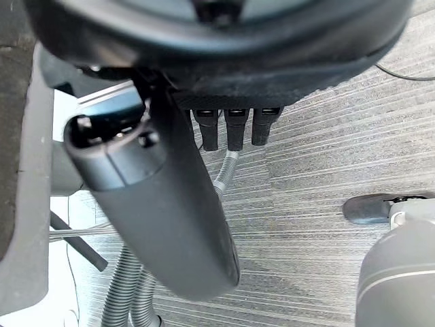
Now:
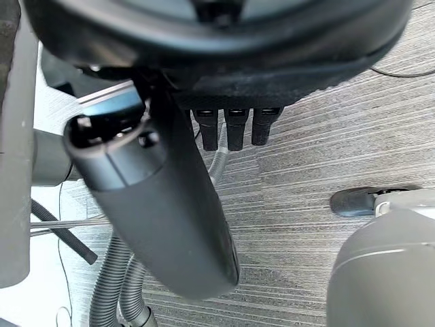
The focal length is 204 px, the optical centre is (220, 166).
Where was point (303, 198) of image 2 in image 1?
[315, 204]
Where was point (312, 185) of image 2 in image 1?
[324, 191]
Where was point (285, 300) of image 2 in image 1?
[295, 309]
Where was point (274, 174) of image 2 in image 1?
[284, 179]
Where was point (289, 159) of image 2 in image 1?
[300, 164]
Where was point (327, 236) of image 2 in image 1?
[340, 244]
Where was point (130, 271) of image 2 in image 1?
[141, 280]
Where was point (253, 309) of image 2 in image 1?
[262, 317]
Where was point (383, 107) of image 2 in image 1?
[398, 111]
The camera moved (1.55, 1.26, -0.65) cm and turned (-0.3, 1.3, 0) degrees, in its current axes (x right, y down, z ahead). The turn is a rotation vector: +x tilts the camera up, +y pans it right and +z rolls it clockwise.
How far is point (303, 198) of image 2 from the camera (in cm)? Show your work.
In image 1: (315, 204)
Lens distortion: small
With the camera's turn undone = (315, 204) rotated by (0.3, -1.3, 0) degrees = (309, 203)
Disparity in x = 309 - 303 = 6 px, too small to triangulate
Depth ≈ 61.0 cm
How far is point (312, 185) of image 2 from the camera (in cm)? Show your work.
In image 1: (324, 191)
Lens distortion: small
With the camera's turn undone = (324, 191) rotated by (0.3, -1.3, 0) degrees = (318, 190)
Disparity in x = 318 - 312 = 6 px, too small to triangulate
Depth ≈ 60.2 cm
